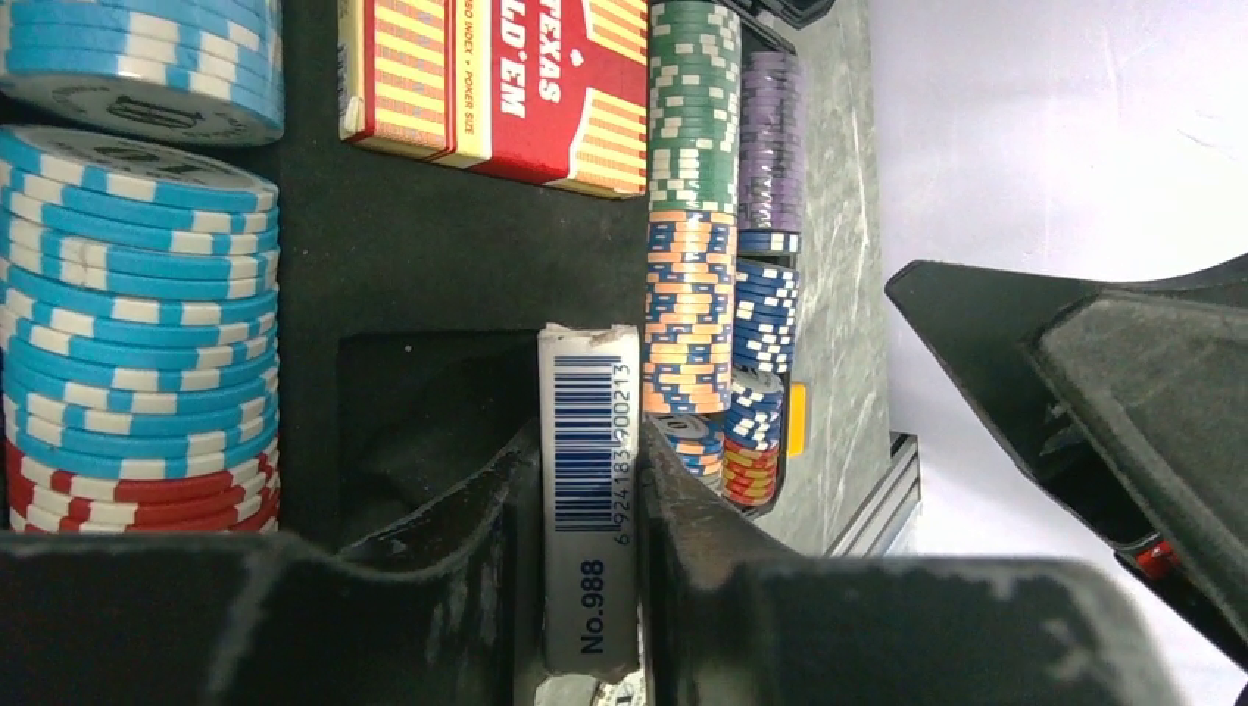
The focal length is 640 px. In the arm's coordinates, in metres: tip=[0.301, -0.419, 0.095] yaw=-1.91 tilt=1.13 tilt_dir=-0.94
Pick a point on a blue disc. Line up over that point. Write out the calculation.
Blue disc: pixel (97, 397)
Spot straight below the gripper: (478, 413)
Gap right in the image: about -0.088 m
Gap up in the image: about 0.013 m
Image right, in the arm's axes = (cos(yaw), sin(yaw)) = (cos(-1.91), sin(-1.91)) = (-0.333, -0.943)
Image up, in the arm's axes = (-sin(yaw), cos(yaw)) = (0.943, -0.333)
Move = gap right * image right + gap up * image up = -0.088 * (-0.333, -0.943) + 0.013 * (0.943, -0.333) = (0.042, 0.079) m
Goal = tip + move = (0.301, -0.419) + (0.042, 0.079) = (0.343, -0.340) m
Length of the move = sqrt(0.042^2 + 0.079^2) = 0.089 m
Lined up to begin with (within 0.02 m)? 0.089 >= 0.02, so no
